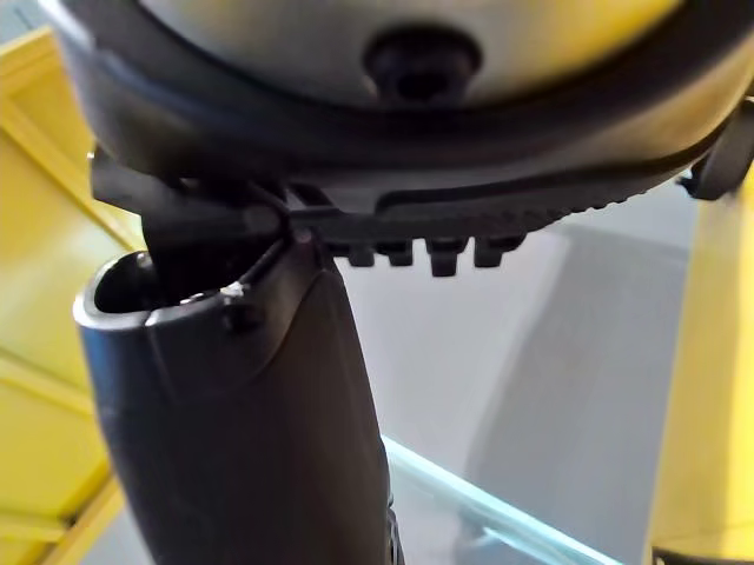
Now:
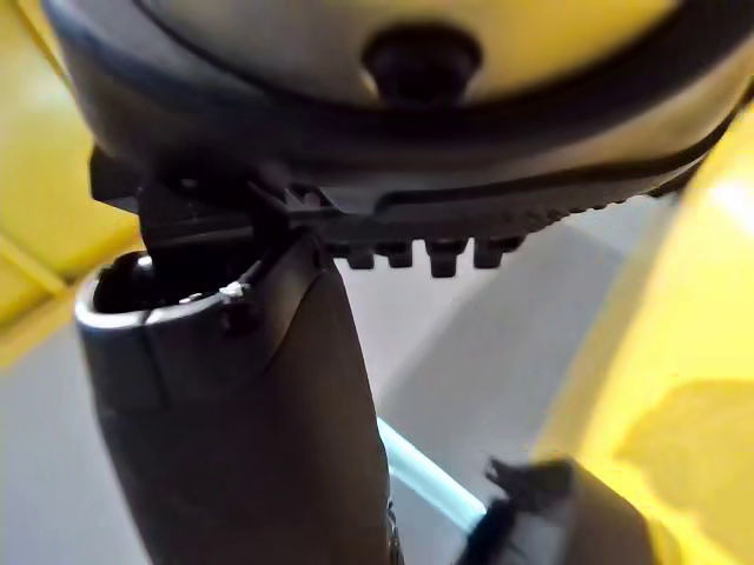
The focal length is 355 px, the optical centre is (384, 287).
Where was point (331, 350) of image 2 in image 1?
on the gripper
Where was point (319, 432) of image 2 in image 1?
on the gripper
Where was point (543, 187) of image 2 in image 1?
on the gripper
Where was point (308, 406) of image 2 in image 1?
on the gripper
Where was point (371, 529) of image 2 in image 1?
on the gripper
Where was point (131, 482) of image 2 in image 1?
on the gripper
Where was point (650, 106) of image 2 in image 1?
on the gripper
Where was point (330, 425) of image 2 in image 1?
on the gripper
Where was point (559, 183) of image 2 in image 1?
on the gripper
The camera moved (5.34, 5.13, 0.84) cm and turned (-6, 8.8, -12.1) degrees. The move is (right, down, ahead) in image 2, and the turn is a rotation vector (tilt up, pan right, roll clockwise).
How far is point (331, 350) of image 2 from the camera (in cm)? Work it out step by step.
Same point in image 1: it moves with the camera, so can't triangulate
Depth ≈ 6.9 cm
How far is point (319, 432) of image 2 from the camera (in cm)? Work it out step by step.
Same point in image 1: it moves with the camera, so can't triangulate
Depth ≈ 6.5 cm
